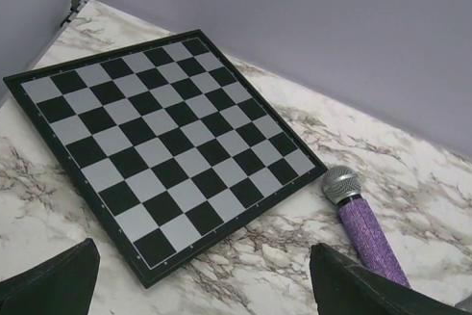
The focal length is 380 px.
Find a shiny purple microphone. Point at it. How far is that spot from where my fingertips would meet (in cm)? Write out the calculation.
Where the fingertips would meet: pixel (202, 252), depth: about 14.9 cm
Shiny purple microphone: pixel (341, 181), depth: about 51.2 cm
Forward = object depth - fingertip depth = 51.2 - 14.9 = 36.3 cm
Right of the fingertips: about 17.4 cm
Down from the fingertips: about -5.0 cm
Total distance = sqrt(forward^2 + right^2 + down^2) = sqrt(36.3^2 + 17.4^2 + (-5.0)^2) = 40.6 cm
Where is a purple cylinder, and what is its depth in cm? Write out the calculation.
Pixel: (364, 231)
Edge pixels: (359, 254), (386, 240)
Size in the image = sqrt((386 - 359)^2 + (254 - 240)^2) = 30 px
Actual size: about 3.9 cm
Depth = focal length * actual size / size in the image = 380 * 3.9 / 30 = 49.4 cm
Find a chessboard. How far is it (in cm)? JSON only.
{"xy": [172, 147], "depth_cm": 48.2}
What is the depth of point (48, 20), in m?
0.58
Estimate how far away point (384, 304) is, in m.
0.09
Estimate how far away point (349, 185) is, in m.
0.51
